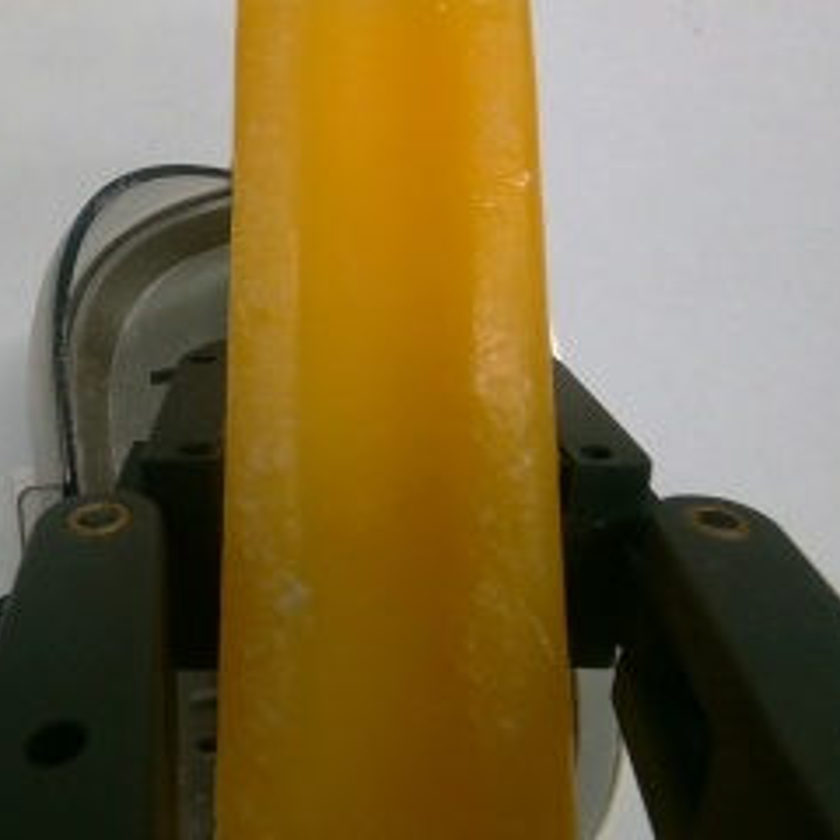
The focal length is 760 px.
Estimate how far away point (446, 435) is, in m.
0.075
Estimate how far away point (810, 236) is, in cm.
22.2
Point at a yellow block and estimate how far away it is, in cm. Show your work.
Location: (393, 726)
Edge pixels: (229, 420), (551, 420)
Size in pixels = 551 - 229 = 322 px
Physical size: about 3.2 cm
Depth = focal length * physical size / size in pixels = 760 * 3.2 / 322 = 7.6 cm
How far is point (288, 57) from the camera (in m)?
0.080
